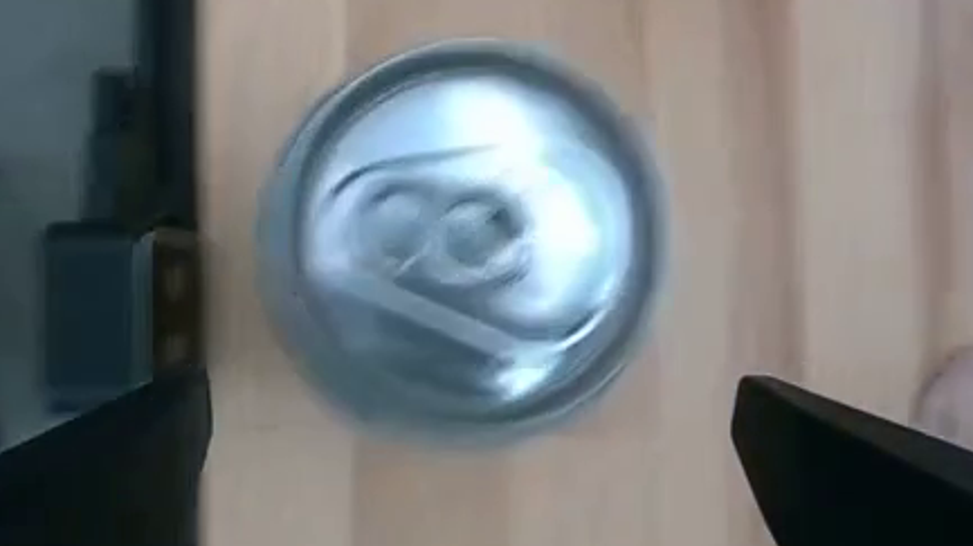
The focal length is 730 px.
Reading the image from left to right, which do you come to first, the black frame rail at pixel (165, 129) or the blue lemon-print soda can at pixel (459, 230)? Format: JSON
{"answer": "the black frame rail"}

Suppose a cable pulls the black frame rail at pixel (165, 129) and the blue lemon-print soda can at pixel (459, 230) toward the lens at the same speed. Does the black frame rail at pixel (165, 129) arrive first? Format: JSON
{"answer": "no"}

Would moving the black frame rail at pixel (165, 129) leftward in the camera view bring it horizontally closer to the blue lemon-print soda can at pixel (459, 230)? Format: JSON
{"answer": "no"}

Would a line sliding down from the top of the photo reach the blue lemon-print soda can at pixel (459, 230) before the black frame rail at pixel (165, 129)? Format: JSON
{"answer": "no"}

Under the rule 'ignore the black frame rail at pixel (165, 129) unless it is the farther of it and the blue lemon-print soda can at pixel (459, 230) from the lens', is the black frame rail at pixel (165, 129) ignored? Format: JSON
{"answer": "no"}

